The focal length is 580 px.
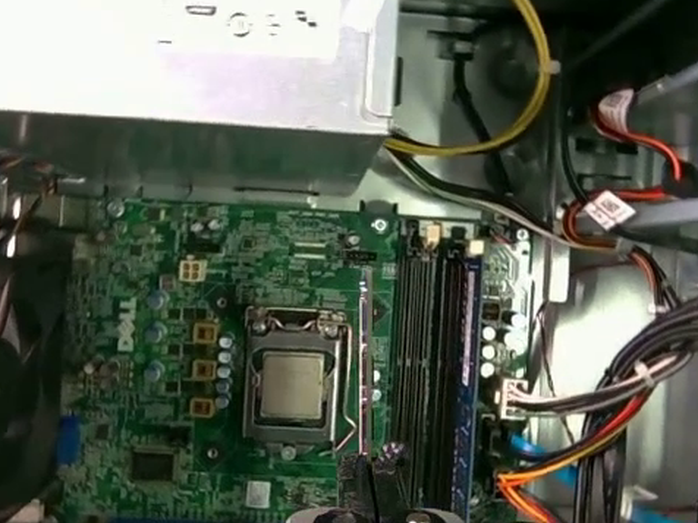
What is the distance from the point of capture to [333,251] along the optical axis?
29.3 centimetres

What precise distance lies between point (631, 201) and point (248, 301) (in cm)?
18.1

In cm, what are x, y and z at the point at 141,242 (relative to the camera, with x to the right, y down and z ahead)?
(-10.4, -1.0, 28.7)

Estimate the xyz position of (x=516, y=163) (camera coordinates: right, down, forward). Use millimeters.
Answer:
(89, -52, 308)

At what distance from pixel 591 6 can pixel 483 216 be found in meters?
0.112

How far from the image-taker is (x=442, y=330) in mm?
289

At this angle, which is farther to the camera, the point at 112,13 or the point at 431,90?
the point at 431,90

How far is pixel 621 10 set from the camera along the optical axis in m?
0.278

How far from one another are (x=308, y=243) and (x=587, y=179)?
0.149 m

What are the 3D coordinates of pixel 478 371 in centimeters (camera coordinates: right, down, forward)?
(6.3, 5.4, 28.6)

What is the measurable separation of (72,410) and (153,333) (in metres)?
0.058

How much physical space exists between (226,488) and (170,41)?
0.222 m

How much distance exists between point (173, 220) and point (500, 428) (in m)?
0.191

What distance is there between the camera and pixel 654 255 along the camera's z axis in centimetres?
28.0

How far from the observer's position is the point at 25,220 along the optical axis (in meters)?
0.240

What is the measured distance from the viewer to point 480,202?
0.293 m

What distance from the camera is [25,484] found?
214 millimetres

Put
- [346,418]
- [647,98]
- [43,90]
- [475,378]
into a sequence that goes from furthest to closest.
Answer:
1. [346,418]
2. [475,378]
3. [647,98]
4. [43,90]

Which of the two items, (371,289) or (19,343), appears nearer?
(19,343)

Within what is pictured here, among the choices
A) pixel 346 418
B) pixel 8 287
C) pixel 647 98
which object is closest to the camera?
pixel 8 287

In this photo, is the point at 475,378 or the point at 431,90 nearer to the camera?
the point at 475,378

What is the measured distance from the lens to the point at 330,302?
293mm

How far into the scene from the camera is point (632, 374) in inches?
9.98
